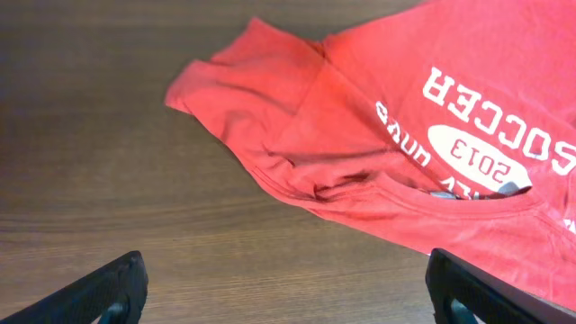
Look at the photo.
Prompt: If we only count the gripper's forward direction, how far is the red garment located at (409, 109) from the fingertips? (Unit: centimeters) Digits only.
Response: 31.0

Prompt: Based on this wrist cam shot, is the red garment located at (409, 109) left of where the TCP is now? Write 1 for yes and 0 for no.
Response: 0

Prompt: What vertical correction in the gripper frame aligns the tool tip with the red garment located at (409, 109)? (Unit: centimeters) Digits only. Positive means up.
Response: -3.5

